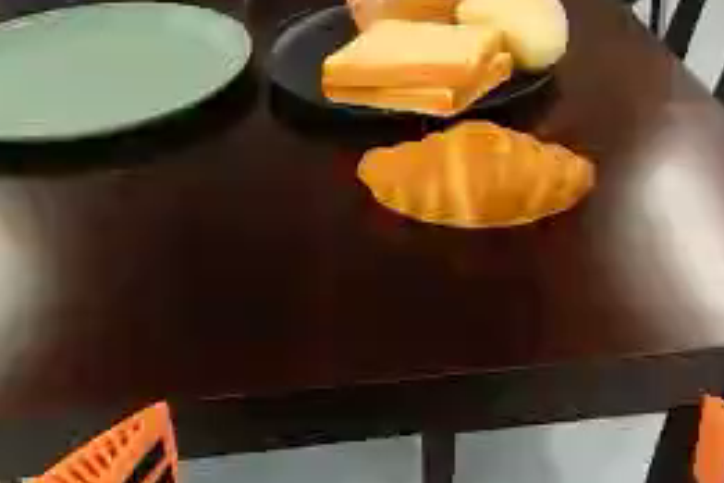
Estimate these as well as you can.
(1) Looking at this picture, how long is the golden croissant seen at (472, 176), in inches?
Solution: 5.7 in
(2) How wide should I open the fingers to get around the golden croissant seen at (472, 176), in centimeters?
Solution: 6.1 cm
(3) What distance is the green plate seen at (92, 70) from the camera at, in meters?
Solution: 0.537 m
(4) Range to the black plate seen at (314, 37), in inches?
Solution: 23.6 in
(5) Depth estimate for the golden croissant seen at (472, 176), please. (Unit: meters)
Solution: 0.383 m
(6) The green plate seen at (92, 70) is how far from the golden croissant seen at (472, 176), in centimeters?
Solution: 35.8 cm
